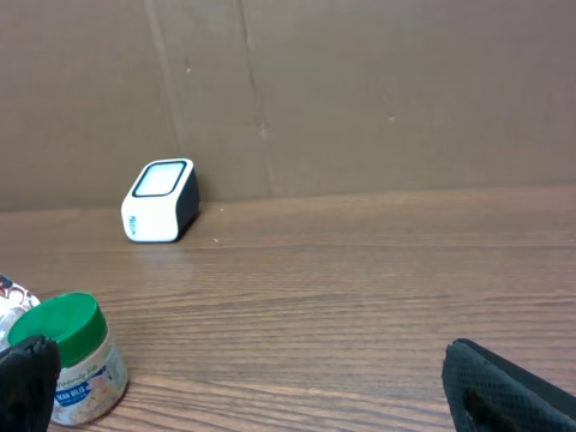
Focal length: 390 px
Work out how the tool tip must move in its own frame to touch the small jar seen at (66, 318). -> 0.148 m to the left, 0.123 m down, 0.162 m forward
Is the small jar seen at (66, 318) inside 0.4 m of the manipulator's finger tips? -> yes
